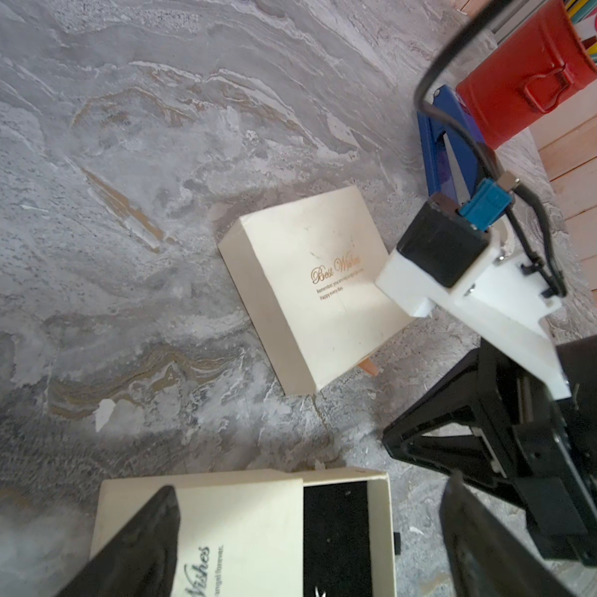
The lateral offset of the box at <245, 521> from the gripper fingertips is 26 millimetres to the left.
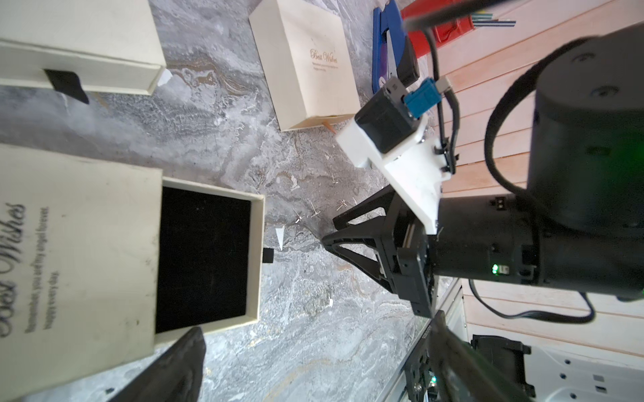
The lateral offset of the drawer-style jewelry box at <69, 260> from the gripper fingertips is 89 millimetres to the left.
